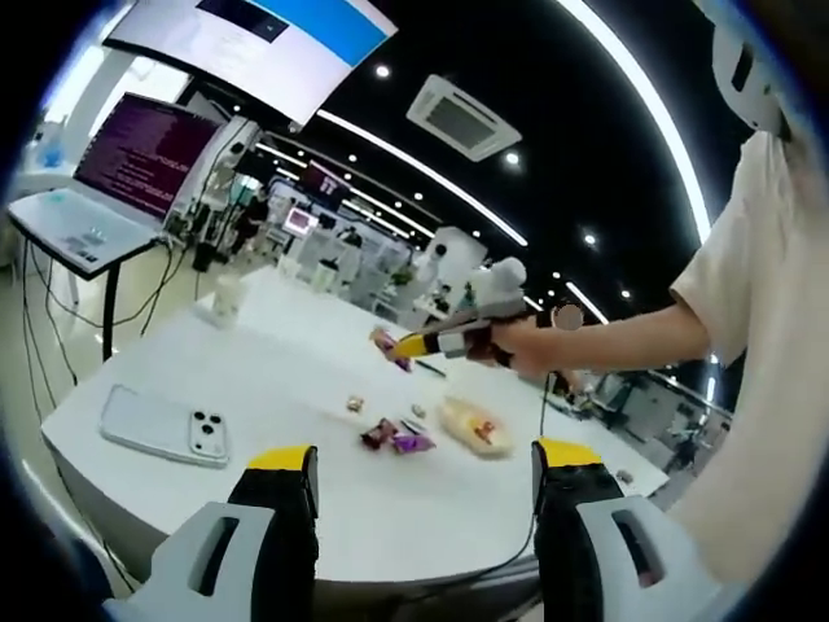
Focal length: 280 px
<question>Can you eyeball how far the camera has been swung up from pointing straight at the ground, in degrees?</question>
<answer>84</answer>
